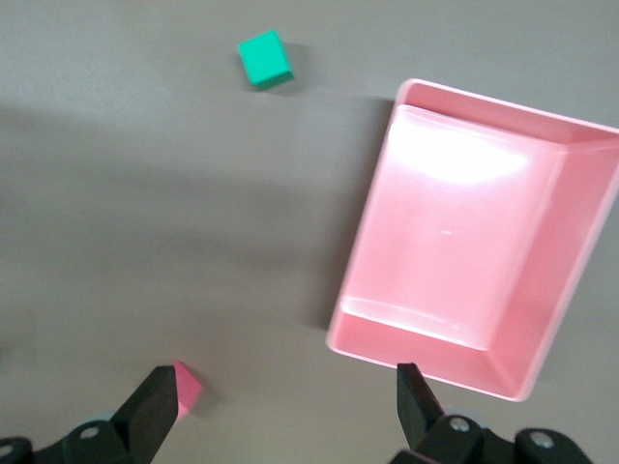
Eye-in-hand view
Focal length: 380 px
**Question:** Is the pink bin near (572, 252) sitting left or right of the fingertips?
**Answer:** right

**Question:** From the tips of the fingers, how far forward along the approach axis is the pink bin?
**Answer:** 10.1 inches

